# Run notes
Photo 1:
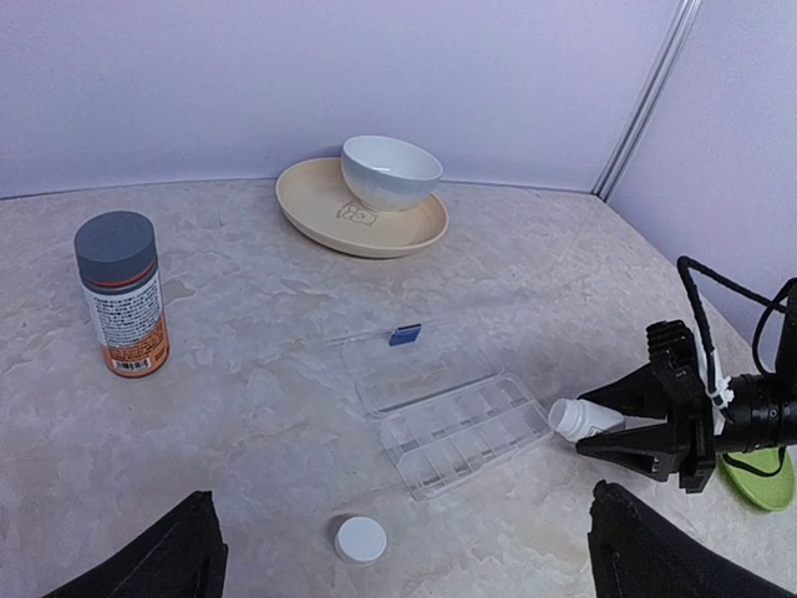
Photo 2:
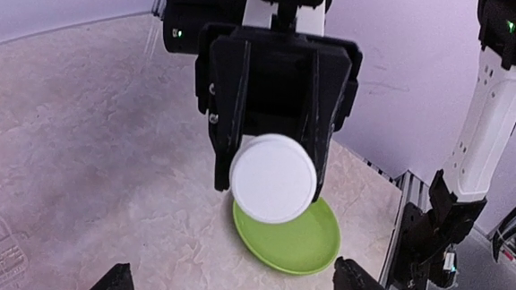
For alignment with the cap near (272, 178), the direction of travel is right.
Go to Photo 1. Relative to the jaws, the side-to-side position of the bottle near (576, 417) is 0.129 metres to the right.
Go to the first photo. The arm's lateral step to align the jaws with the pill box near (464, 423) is 0.049 metres to the right.
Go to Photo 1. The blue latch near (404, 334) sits 0.276 metres from the gripper's fingertips.
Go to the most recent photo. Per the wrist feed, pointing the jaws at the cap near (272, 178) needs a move up.
